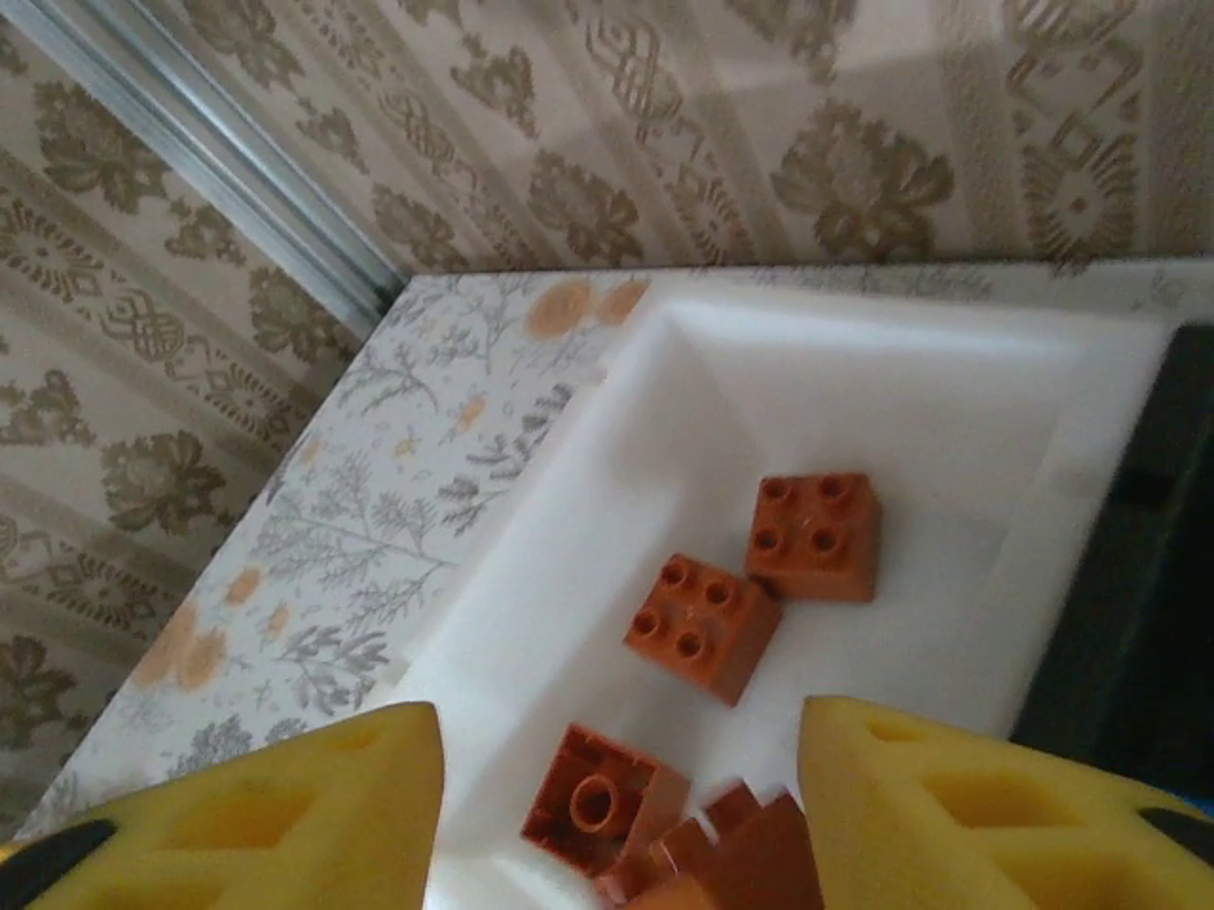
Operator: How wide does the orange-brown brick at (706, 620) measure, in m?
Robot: 0.036 m
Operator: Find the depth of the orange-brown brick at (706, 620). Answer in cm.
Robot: 20.6 cm
